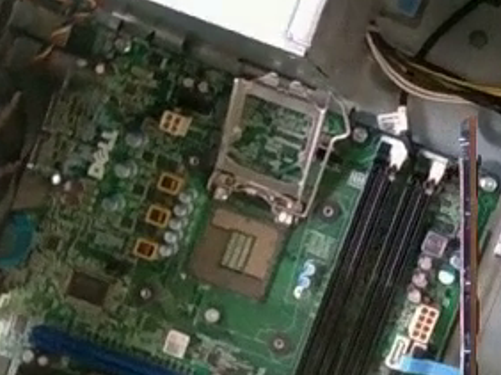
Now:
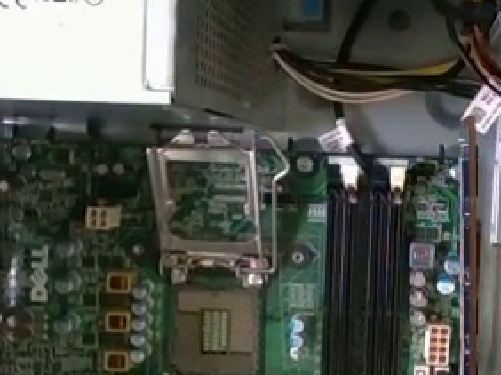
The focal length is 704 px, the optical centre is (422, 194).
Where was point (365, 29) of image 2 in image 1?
[446, 36]
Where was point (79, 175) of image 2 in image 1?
[164, 80]
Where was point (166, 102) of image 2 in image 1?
[300, 54]
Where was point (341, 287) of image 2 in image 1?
[358, 248]
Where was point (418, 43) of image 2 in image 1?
[486, 62]
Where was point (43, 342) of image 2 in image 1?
[86, 212]
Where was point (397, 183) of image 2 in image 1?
[434, 176]
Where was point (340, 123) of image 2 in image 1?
[402, 110]
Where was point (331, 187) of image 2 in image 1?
[377, 161]
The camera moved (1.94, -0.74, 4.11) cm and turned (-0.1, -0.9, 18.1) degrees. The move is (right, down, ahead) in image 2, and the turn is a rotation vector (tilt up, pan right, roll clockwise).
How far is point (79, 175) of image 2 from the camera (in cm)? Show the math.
Same point in image 1: (164, 80)
Lens distortion: small
Corrected for the turn = (164, 80) rotated by (0.1, 0.9, -18.1) degrees = (154, 163)
Disparity in x = 154 − 79 = 75 px
Pixels from centre = 154 − 422 = -268 px
Depth = (focal length × move right − pixels from centre × move ahead) / disparity = (704 × 1.94 − (-268) × 4.11) / 75 = (1365.76 − (-1101.48)) / 75 = 2467.24 / 75 = 32.9 cm
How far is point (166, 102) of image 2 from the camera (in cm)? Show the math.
Same point in image 1: (300, 54)
Lens distortion: small
Corrected for the turn = (300, 54) rotated by (0.1, 0.9, -18.1) degrees = (274, 96)
Disparity in x = 274 − 166 = 108 px
Pixels from centre = 274 − 422 = -148 px
Depth = (focal length × move right − pixels from centre × move ahead) / disparity = (704 × 1.94 − (-148) × 4.11) / 108 = (1365.76 − (-608.28)) / 108 = 1974.04 / 108 = 18.3 cm
